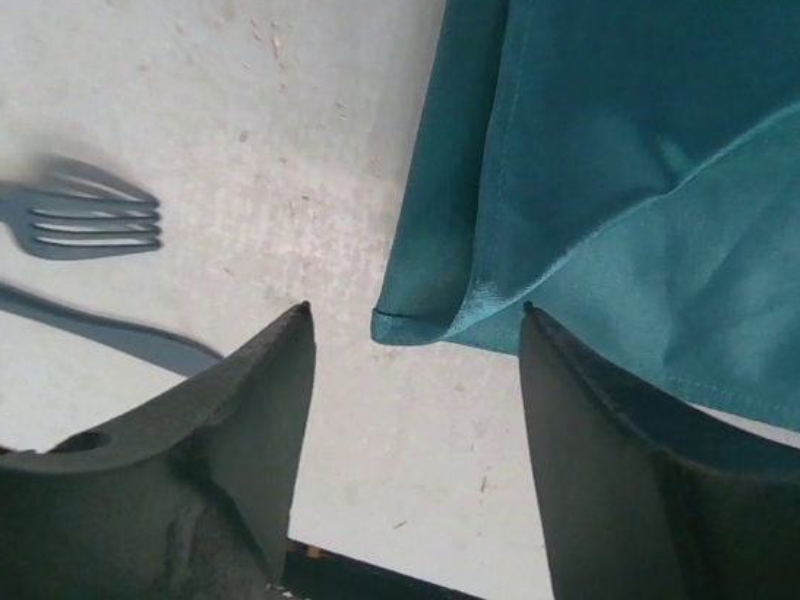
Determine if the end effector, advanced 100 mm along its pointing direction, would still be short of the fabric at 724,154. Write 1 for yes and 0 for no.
0
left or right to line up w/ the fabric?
I'd say right.
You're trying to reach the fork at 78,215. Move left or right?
Left!
